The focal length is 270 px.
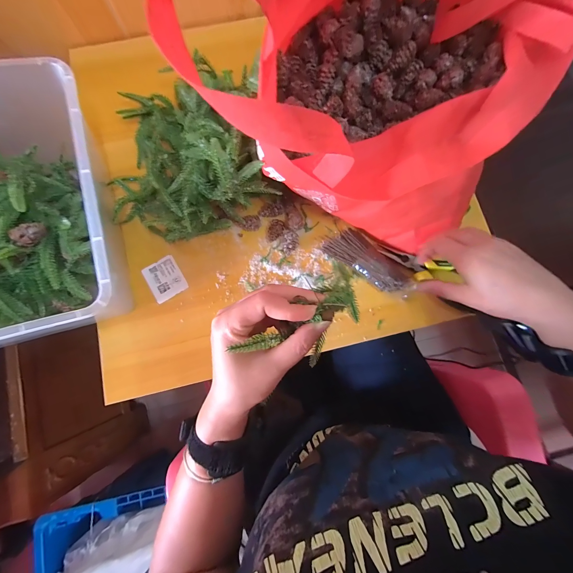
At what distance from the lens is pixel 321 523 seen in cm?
18.8

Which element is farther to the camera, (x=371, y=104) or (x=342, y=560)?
(x=371, y=104)

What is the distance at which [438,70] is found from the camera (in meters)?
0.348

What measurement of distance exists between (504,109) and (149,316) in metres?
0.484

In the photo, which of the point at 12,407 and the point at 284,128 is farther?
the point at 12,407

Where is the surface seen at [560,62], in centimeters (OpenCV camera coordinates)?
(30.0, -24.5, 29.4)

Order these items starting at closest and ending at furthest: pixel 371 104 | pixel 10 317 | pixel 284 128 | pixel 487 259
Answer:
1. pixel 284 128
2. pixel 487 259
3. pixel 10 317
4. pixel 371 104

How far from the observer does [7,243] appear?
0.927ft

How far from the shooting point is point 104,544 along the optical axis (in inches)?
18.60

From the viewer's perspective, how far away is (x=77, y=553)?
1.598 ft

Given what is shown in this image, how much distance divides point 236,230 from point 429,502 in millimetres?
366

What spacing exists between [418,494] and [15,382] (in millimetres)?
630

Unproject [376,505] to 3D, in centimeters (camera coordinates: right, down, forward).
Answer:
(6.5, 15.7, 19.2)

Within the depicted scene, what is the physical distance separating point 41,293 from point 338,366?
15.64 inches

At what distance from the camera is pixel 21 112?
1.242 feet

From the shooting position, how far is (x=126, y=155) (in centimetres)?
43.4

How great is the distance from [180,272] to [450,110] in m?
0.385

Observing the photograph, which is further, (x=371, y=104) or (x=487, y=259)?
(x=371, y=104)

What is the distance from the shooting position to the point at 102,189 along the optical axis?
15.72 inches

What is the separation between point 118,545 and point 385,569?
1.840 ft

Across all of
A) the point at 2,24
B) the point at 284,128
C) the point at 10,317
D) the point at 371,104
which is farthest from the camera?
the point at 2,24

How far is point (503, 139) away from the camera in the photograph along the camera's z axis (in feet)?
0.881

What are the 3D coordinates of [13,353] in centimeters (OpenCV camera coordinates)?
(-48.5, 11.9, 47.6)
